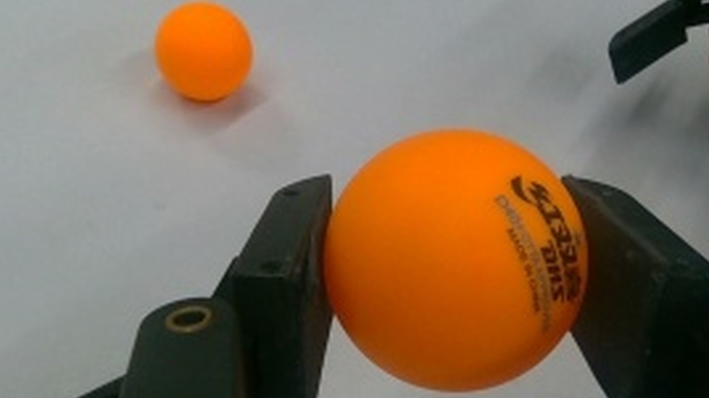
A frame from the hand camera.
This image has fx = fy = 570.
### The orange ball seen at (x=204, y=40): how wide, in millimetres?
38 millimetres.

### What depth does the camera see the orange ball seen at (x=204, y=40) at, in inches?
9.0 inches.

